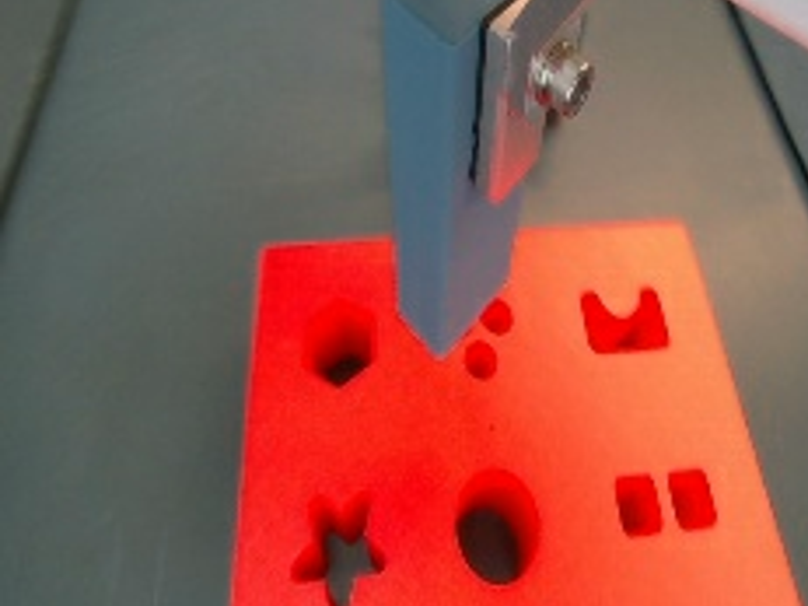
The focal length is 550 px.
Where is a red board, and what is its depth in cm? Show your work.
Position in the image: (592, 411)
Edges: (246, 457), (753, 457)
Span in pixels = 753 - 246 = 507 px
True span ≈ 22.5 cm
Depth = focal length * true span / span in pixels = 550 * 22.5 / 507 = 24.4 cm
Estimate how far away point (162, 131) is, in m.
0.37
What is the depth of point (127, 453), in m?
0.28
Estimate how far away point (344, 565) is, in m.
0.26
